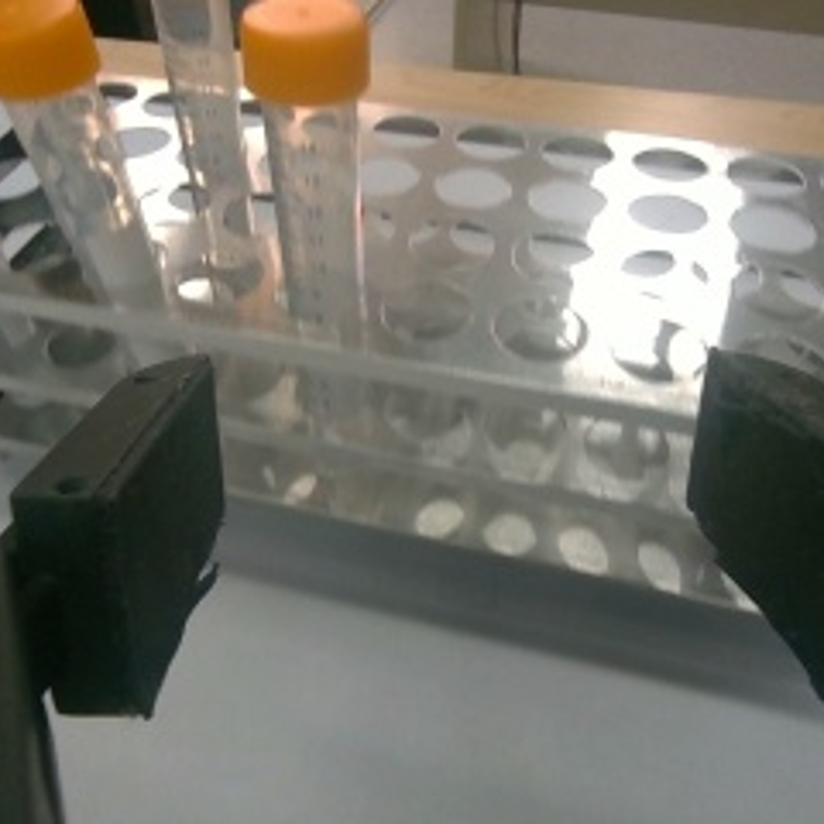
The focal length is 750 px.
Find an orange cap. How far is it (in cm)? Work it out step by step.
Position in the image: (307, 36)
Edge pixels: (245, 53), (369, 53)
Span in pixels = 369 - 245 = 124 px
Physical span: about 1.9 cm
Depth = focal length * physical span / span in pixels = 750 * 1.9 / 124 = 11.5 cm
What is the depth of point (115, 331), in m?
0.16
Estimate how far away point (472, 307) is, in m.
0.15
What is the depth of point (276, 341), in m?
0.15
